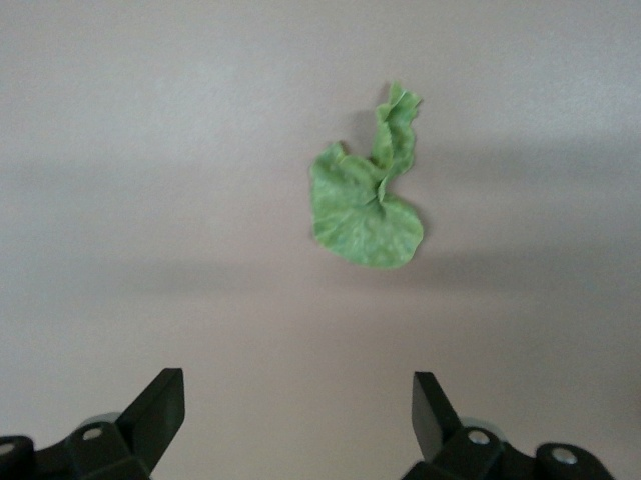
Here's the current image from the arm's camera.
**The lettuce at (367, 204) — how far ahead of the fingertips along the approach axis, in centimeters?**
Something like 16.8cm.

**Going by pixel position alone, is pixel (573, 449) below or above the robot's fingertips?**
Pixel (573, 449) appears below the robot's fingertips in the picture.

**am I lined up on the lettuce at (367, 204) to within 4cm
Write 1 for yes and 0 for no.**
0

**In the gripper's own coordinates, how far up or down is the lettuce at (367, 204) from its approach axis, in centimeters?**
The gripper should go 8.1cm up.

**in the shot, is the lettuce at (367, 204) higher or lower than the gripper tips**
In the shot, the lettuce at (367, 204) appears higher than the gripper tips.

